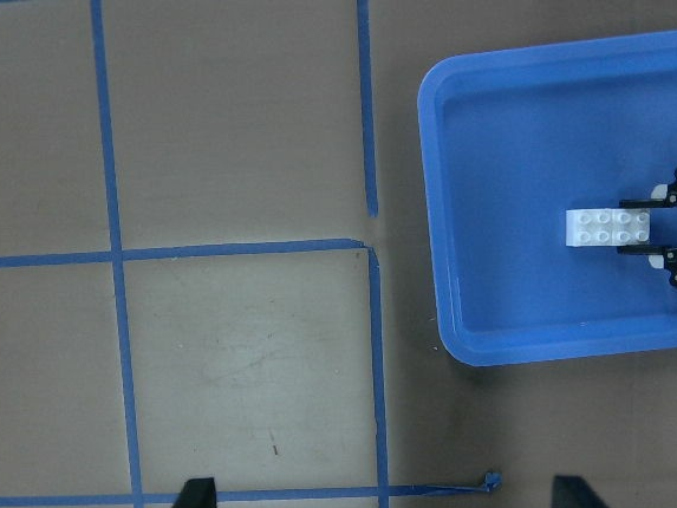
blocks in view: yes
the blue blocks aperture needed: not in frame
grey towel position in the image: grey towel not found
